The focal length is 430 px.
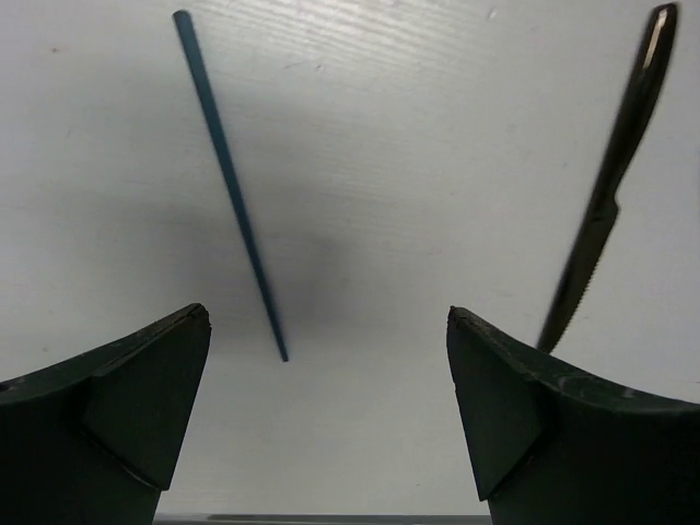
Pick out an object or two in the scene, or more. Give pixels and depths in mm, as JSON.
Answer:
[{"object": "thin blue chopstick", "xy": [232, 186], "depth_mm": 215}, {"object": "black knife", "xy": [607, 186], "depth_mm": 242}]

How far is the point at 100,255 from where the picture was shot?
0.221 metres

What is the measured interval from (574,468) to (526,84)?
0.656 ft

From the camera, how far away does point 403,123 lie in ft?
0.700

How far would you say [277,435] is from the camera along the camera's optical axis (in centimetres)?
29.2

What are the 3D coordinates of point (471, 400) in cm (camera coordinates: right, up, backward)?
(3.6, -3.7, -11.9)

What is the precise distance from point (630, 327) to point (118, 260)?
12.92 inches

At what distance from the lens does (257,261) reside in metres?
0.234

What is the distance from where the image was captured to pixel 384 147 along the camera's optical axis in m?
0.217

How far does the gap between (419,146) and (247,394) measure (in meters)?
0.182

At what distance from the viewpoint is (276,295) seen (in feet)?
0.805

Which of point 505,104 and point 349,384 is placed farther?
point 349,384

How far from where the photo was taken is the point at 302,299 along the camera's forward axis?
24.9 cm

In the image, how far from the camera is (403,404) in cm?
29.5

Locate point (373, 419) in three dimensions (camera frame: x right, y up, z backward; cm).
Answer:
(2.2, -10.6, -29.7)

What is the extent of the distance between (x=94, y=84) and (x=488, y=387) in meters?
0.200

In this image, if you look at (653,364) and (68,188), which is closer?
(68,188)

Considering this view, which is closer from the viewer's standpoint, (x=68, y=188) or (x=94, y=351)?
(x=94, y=351)
